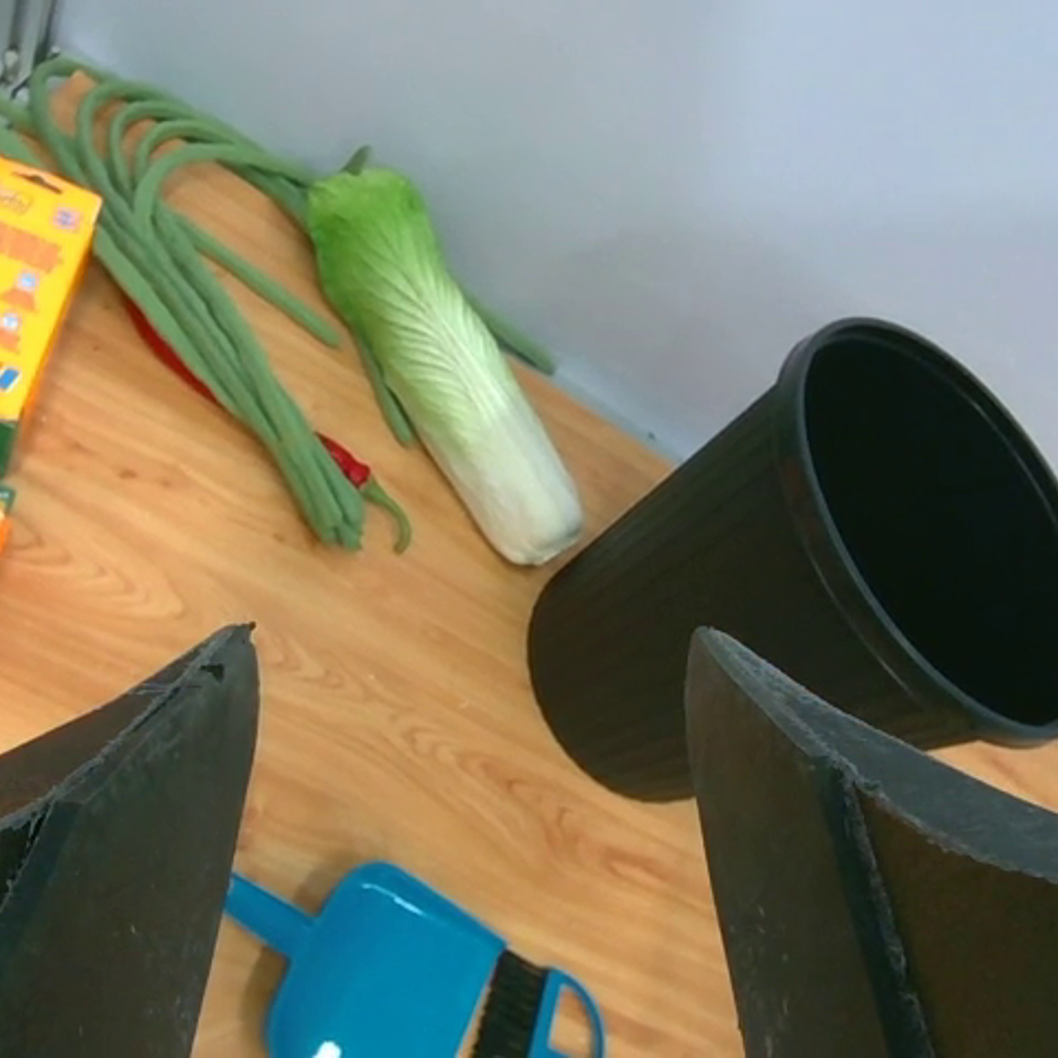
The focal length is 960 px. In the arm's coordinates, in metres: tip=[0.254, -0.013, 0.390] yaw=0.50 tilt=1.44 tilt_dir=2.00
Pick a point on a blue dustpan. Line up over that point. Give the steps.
Blue dustpan: pixel (395, 957)
Where the gripper would land: (63, 942)
Gap right in the image ≈ 0.168 m
Gap up in the image ≈ 0.005 m
Image right, in the arm's axes = (cos(yaw), sin(yaw)) = (cos(0.50), sin(0.50)) = (0.878, 0.479)
Image up, in the arm's axes = (-sin(yaw), cos(yaw)) = (-0.479, 0.878)
Move = gap right × image right + gap up × image up = 0.168 × (0.878, 0.479) + 0.005 × (-0.479, 0.878) = (0.145, 0.085) m
Goal = tip + move = (0.254, -0.013) + (0.145, 0.085) = (0.399, 0.072) m
Length of the move = √(0.145² + 0.085²) = 0.168 m
Lined up to begin with (within 0.02 m)? 0.168 ≥ 0.02, so no
